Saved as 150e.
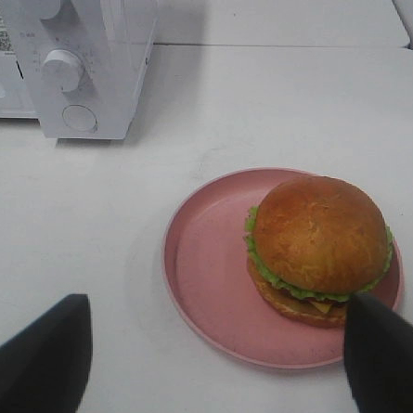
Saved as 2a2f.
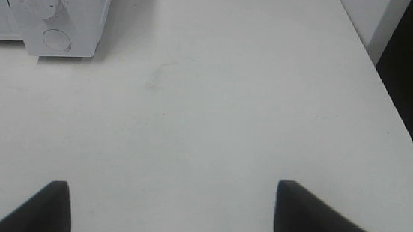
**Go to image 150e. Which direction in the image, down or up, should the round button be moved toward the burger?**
down

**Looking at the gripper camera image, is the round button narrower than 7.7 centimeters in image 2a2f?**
yes

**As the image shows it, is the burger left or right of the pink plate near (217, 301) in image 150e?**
right

